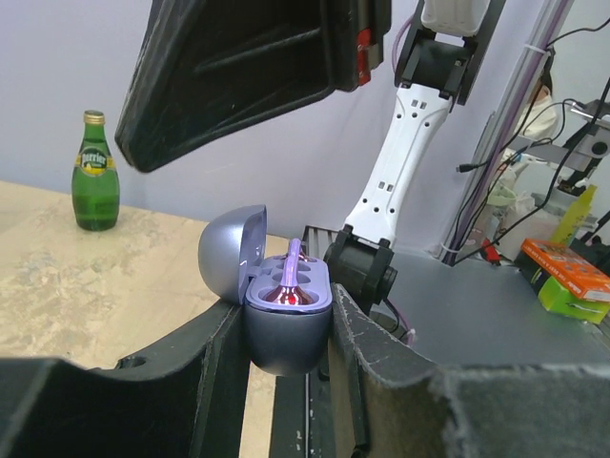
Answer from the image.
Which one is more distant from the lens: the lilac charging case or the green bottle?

the green bottle

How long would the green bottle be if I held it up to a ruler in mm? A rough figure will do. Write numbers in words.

one hundred eighty-nine millimetres

